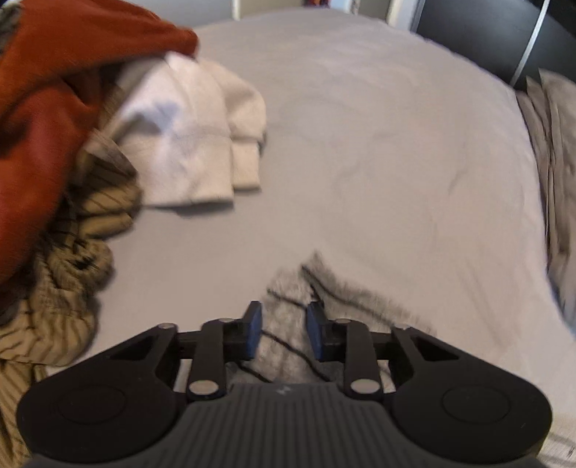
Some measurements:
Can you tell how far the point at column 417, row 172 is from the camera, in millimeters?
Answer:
roughly 278 mm
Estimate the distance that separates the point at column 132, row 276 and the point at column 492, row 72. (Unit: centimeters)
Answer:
roughly 215.6 cm
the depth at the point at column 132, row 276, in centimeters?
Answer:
roughly 17.8 cm
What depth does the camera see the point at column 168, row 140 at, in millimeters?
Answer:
roughly 178 mm
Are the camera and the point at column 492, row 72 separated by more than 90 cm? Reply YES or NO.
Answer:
YES
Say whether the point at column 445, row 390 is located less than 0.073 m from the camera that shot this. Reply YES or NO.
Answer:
YES
